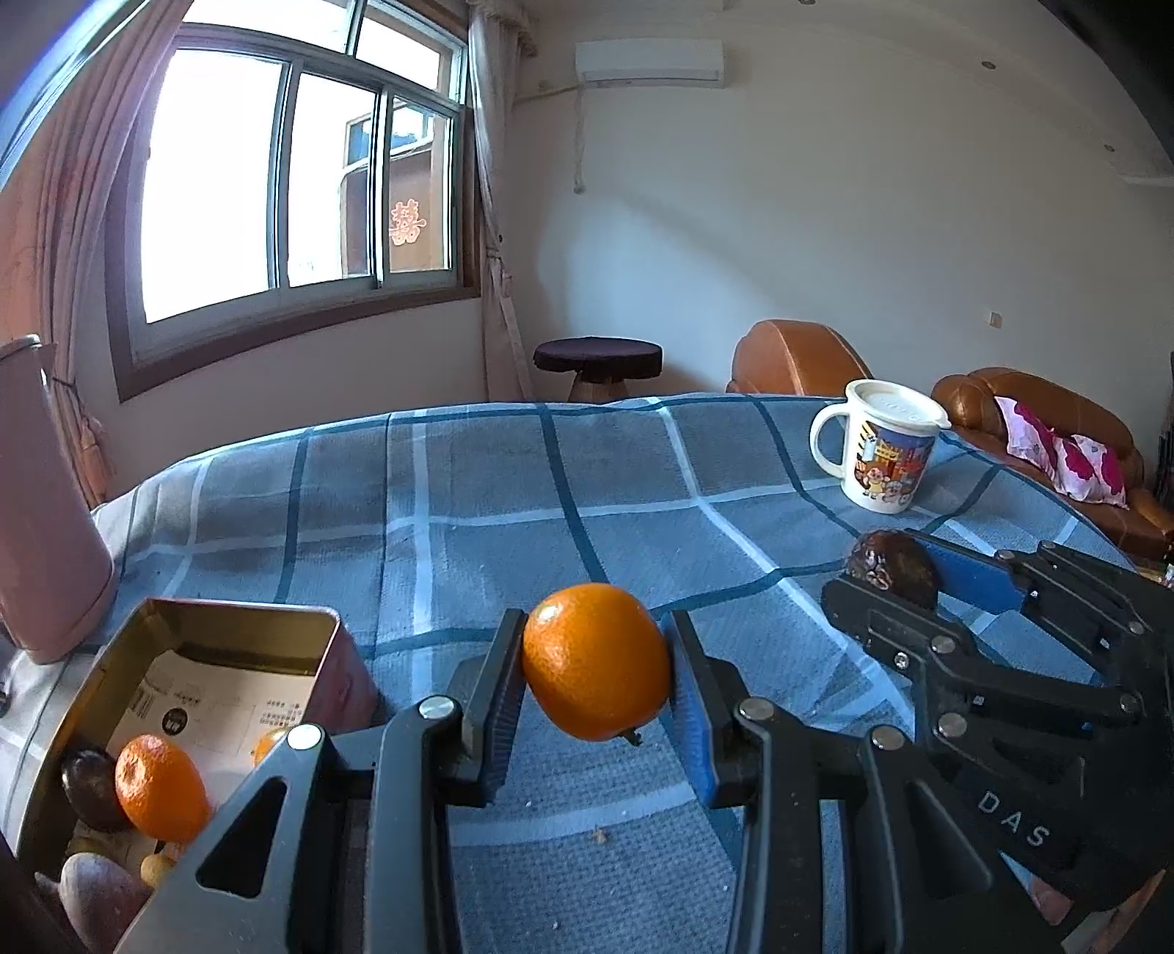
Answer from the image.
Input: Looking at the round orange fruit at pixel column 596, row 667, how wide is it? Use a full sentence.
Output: For the round orange fruit at pixel column 596, row 667, the width is 3.4 centimeters.
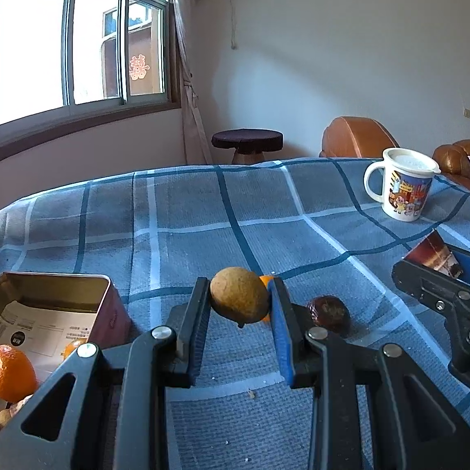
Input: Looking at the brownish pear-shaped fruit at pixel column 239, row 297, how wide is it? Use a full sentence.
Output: For the brownish pear-shaped fruit at pixel column 239, row 297, the width is 2.8 centimeters.
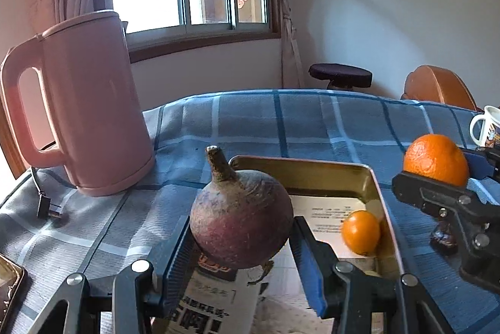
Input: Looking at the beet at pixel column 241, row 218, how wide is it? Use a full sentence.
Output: For the beet at pixel column 241, row 218, the width is 4.4 centimeters.
